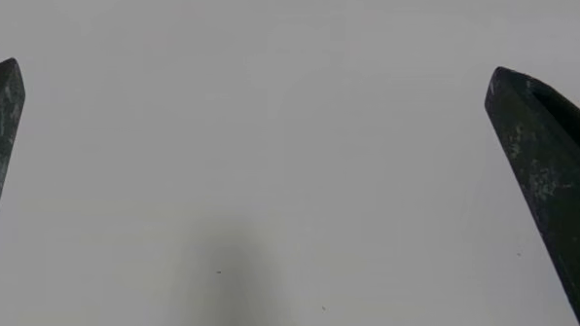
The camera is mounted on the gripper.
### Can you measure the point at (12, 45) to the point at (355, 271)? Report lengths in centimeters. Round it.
~16 centimeters.

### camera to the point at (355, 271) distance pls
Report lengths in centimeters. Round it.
~20 centimeters.

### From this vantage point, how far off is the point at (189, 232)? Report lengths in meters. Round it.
~0.20 meters.

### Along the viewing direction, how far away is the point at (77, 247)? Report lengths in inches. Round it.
~8 inches.

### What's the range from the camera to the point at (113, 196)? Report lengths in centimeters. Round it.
~21 centimeters.

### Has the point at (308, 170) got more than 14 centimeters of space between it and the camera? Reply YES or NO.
YES.

